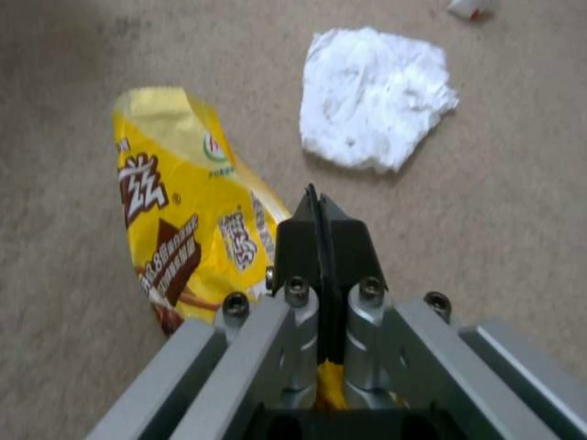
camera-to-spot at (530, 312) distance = 16.9 cm
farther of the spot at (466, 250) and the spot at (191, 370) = The spot at (466, 250)
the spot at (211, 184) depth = 14.2 cm
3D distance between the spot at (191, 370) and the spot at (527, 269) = 20.5 cm
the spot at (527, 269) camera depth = 18.4 cm
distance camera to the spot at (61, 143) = 17.2 cm
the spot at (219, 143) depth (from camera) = 14.8 cm
